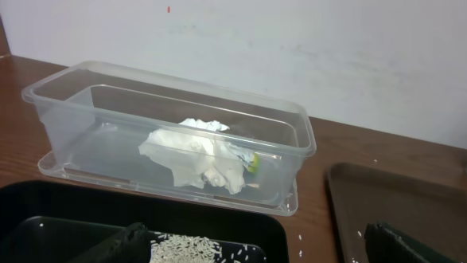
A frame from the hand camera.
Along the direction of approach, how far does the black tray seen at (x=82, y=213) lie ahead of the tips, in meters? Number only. 0.135
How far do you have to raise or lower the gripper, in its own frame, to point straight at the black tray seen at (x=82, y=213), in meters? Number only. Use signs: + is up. -0.109
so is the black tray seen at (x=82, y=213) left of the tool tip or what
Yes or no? yes
